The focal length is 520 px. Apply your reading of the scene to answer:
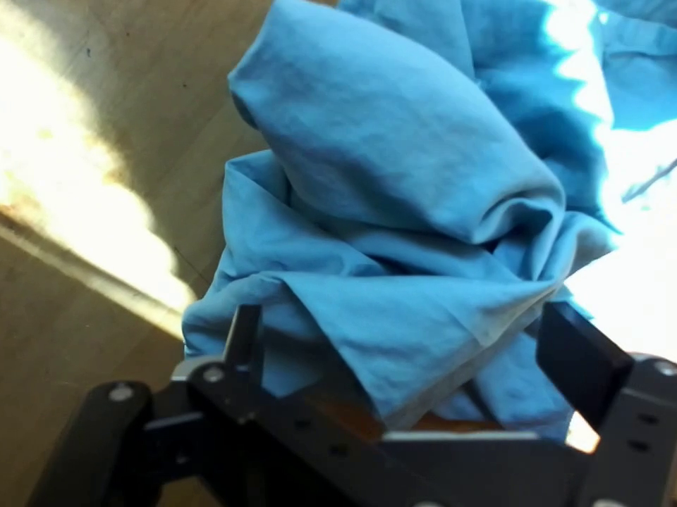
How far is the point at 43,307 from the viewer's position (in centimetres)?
29.8

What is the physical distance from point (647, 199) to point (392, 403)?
22.9 cm

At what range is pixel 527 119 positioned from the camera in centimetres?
23.7

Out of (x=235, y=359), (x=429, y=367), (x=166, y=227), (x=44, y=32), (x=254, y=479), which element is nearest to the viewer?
(x=254, y=479)

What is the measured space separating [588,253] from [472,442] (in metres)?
0.168

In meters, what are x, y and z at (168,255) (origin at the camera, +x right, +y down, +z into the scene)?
(-0.099, 0.001, 0.297)

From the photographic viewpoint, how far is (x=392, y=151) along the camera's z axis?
0.611 feet

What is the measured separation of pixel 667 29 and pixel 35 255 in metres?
0.361

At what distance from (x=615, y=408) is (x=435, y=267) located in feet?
0.411

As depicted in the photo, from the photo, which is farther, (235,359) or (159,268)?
(159,268)

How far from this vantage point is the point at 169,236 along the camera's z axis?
0.292 m

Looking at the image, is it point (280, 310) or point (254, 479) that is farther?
point (280, 310)

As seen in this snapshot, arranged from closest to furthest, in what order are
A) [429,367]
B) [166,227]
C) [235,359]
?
[235,359] → [429,367] → [166,227]

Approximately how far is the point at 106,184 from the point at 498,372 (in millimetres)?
258

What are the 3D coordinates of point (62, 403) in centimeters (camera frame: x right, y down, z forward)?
(-18.2, 9.9, 33.1)

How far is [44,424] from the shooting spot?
0.336m

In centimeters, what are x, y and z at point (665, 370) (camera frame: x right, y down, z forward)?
(7.2, 2.6, 11.9)

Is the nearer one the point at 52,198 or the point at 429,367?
the point at 429,367

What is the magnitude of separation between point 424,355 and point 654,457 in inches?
4.38

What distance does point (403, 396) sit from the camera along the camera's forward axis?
199mm

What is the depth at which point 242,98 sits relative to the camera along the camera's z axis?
181 millimetres

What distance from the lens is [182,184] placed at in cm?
28.0

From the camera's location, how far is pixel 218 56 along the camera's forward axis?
0.255m
